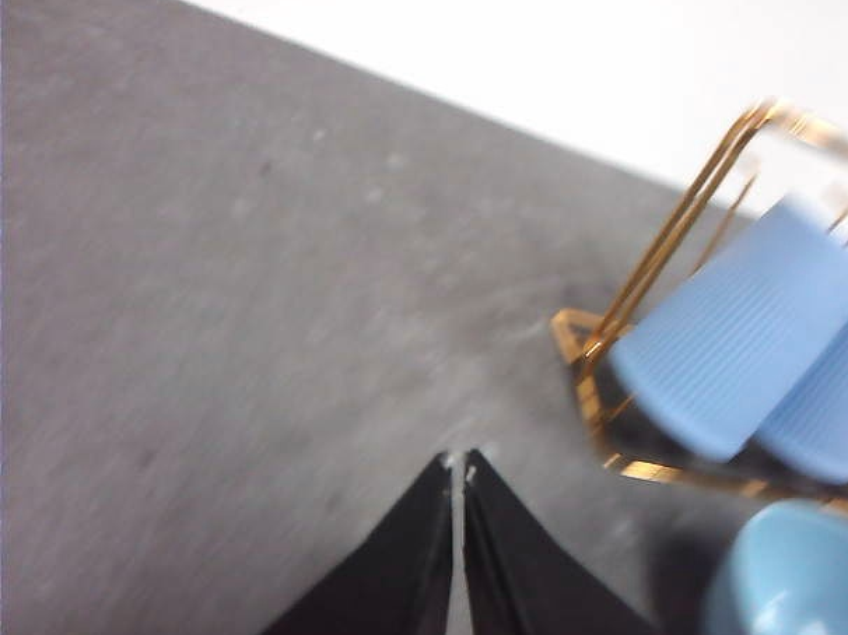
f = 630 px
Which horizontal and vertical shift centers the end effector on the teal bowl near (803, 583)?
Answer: Move the gripper 15.8 cm to the right and 14.7 cm down.
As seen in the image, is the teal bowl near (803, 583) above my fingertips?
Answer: No.
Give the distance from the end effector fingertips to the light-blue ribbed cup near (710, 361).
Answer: Estimated at 21.1 cm.
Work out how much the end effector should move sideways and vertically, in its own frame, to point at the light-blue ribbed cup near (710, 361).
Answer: In the gripper's frame, pointing the fingers straight at the light-blue ribbed cup near (710, 361) calls for a shift of 11.7 cm to the right and 5.2 cm down.
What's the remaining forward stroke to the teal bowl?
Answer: Something like 12.8 cm.
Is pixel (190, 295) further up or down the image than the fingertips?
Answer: In the image, pixel (190, 295) appears further up.
